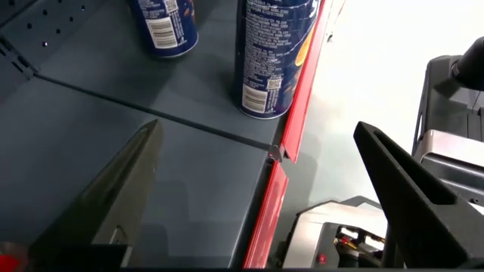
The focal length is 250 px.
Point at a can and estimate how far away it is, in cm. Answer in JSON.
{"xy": [276, 22], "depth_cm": 17.7}
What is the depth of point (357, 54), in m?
1.395
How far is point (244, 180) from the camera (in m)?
0.236
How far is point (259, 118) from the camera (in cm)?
26.9
